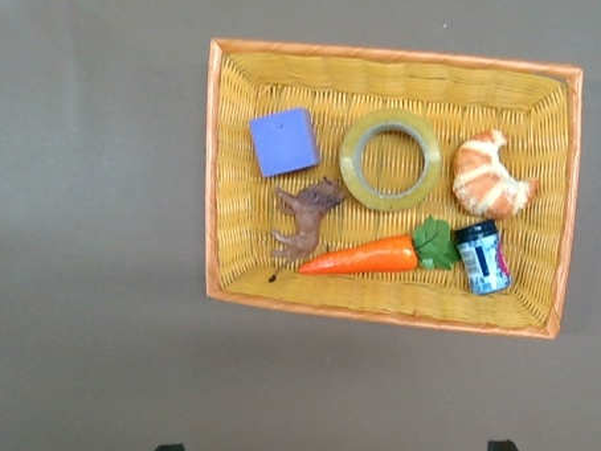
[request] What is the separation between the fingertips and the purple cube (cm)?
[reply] 44.8 cm
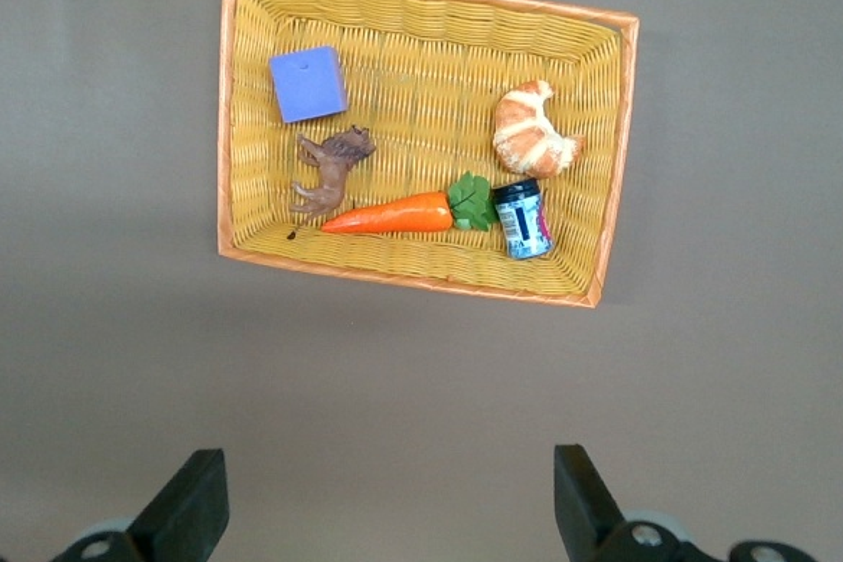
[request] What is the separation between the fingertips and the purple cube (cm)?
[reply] 44.8 cm
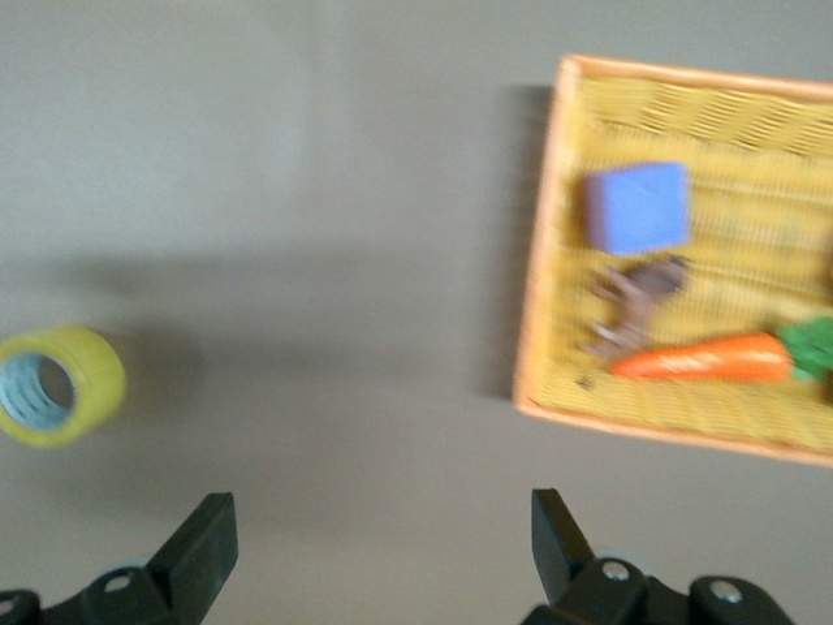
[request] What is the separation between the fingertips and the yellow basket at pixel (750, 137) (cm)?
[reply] 43.7 cm
